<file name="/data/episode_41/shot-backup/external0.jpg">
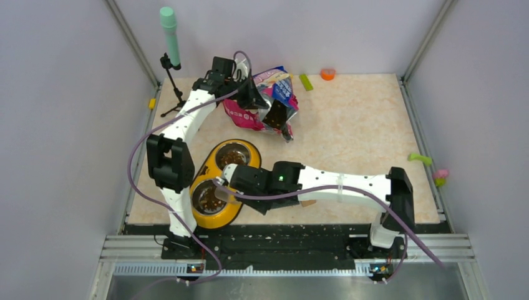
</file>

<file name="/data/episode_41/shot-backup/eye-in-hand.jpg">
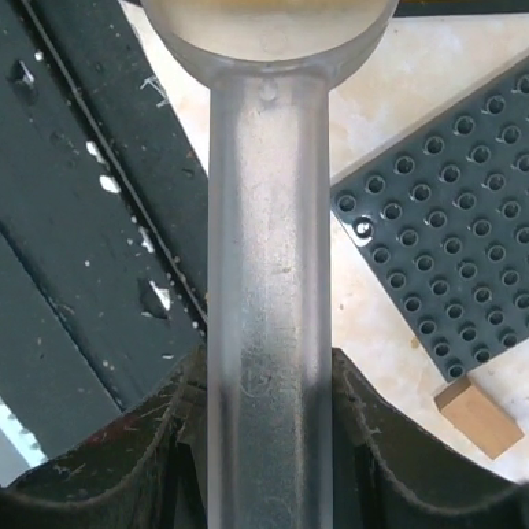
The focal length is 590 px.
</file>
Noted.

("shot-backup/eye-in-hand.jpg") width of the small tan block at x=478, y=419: 1.1 inches
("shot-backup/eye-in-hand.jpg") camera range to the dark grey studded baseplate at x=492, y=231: 11.5 inches
